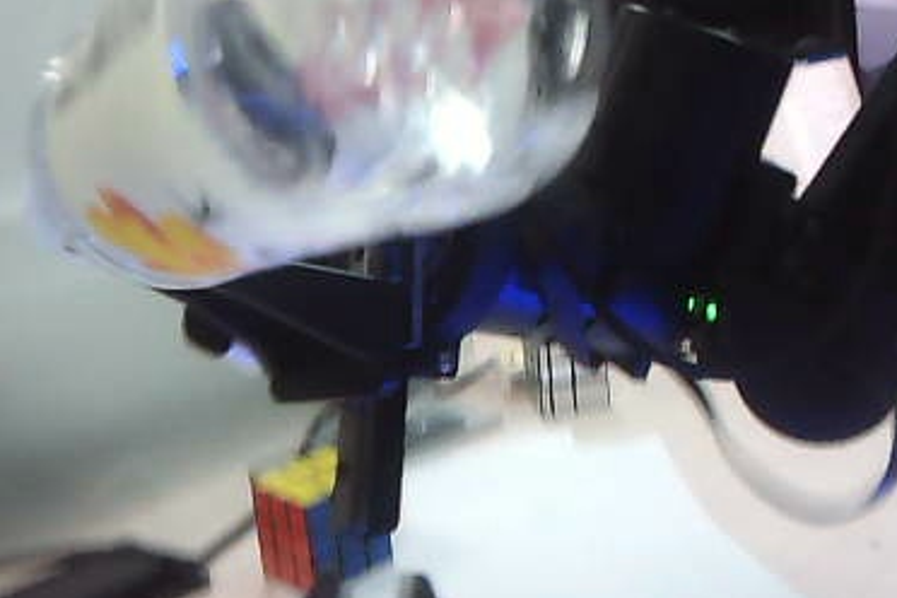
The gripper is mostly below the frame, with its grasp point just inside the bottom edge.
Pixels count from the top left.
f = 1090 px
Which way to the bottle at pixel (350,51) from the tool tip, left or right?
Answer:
left
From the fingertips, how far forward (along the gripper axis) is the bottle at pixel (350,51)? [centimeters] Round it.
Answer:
11 centimeters
